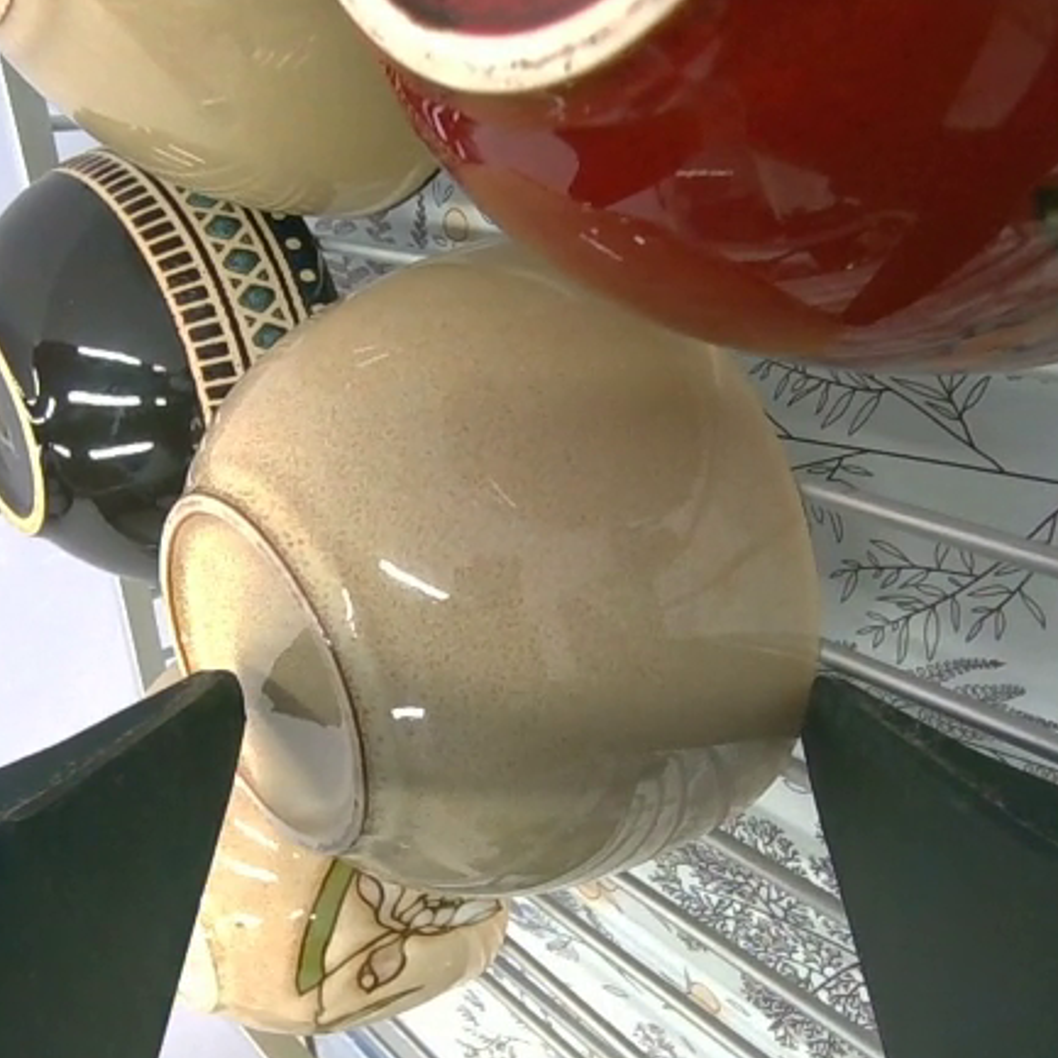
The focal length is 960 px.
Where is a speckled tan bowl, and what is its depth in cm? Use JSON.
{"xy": [485, 541], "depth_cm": 11.5}
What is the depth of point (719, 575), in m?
0.122
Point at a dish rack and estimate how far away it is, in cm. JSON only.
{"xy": [675, 1005], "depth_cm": 27.2}
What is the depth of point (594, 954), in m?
0.297
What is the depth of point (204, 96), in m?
0.138
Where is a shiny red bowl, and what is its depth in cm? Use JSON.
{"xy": [836, 174], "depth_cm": 6.1}
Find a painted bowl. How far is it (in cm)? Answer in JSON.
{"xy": [120, 296], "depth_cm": 18.7}
